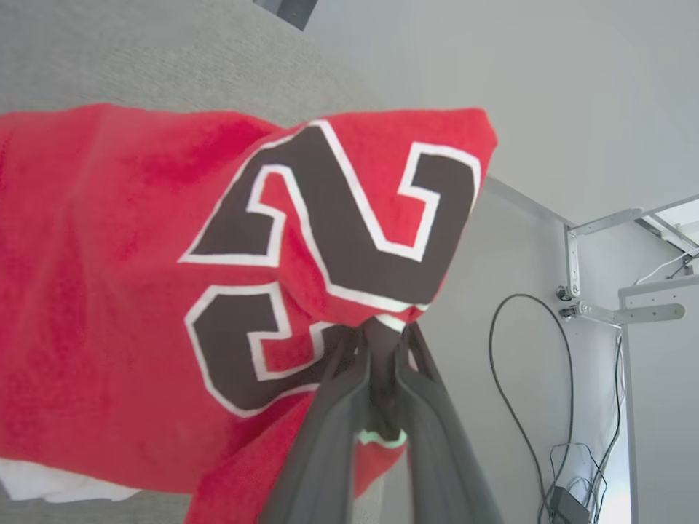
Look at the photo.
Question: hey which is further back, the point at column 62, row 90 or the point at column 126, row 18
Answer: the point at column 126, row 18

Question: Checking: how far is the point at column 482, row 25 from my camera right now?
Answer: about 51.5 centimeters

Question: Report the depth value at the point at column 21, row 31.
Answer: about 21.9 centimeters

